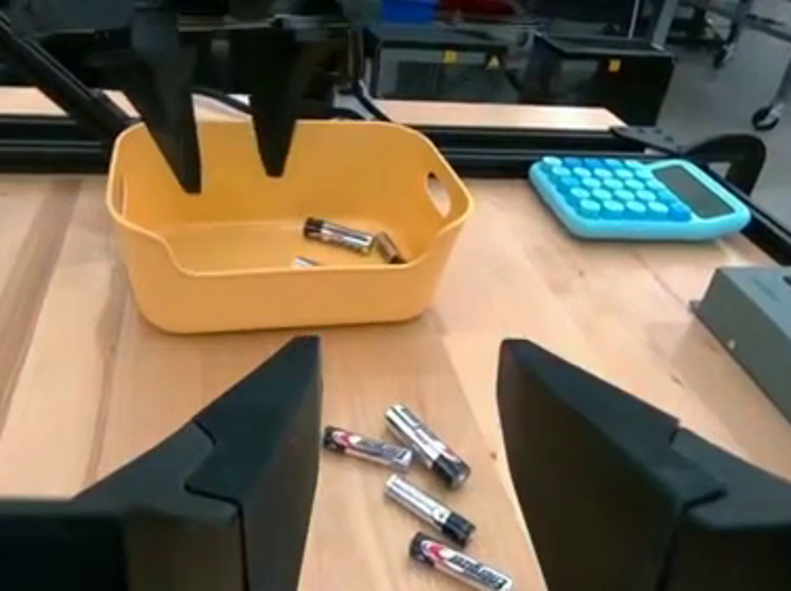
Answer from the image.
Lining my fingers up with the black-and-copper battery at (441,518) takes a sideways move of 3.0 centimetres right.
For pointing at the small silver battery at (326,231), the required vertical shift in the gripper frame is down.
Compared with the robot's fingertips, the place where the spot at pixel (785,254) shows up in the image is higher.
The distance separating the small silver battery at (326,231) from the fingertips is 37.1 centimetres.
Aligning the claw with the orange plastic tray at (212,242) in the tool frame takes 10.3 centimetres left and 10.9 centimetres down.
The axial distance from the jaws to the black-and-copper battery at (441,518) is 13.7 centimetres.
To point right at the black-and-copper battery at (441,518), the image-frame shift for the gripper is down.
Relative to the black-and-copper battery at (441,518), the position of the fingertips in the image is higher.
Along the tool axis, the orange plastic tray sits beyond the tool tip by 34.1 centimetres.
